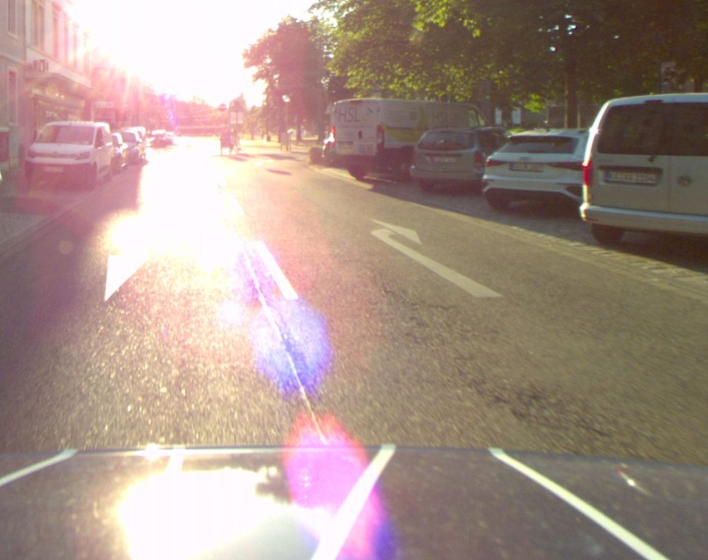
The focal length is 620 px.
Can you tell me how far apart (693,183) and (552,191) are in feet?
11.0

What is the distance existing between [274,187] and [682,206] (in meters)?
11.4

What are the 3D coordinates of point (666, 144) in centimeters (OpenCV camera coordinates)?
(326, -155, 778)

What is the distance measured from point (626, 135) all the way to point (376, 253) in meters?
3.43

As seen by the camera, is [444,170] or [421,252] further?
[444,170]

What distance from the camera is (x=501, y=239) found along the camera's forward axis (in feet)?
32.9

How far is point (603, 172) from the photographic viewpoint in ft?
26.8

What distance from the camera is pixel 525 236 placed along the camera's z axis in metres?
10.3

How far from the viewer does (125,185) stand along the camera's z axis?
17.2 metres

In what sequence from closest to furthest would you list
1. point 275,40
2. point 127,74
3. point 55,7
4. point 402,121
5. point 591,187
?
point 591,187, point 402,121, point 55,7, point 127,74, point 275,40

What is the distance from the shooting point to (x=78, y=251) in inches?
324

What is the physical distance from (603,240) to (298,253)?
3.63m

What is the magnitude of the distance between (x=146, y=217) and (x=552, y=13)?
984 cm

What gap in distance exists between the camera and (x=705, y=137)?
755 centimetres

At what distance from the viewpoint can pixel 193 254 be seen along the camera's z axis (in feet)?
27.7

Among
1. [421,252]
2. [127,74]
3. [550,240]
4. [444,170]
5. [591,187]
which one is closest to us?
[591,187]

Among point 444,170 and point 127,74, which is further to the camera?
point 127,74

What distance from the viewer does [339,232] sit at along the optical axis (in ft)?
34.2

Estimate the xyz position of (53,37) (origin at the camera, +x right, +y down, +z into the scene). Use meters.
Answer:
(-14.60, -11.61, 26.62)

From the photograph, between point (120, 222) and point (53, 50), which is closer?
point (120, 222)

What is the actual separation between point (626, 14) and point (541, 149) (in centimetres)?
644

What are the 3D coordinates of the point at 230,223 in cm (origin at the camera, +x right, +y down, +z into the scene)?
(-224, -94, 1116)

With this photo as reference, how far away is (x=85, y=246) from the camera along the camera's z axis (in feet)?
28.1
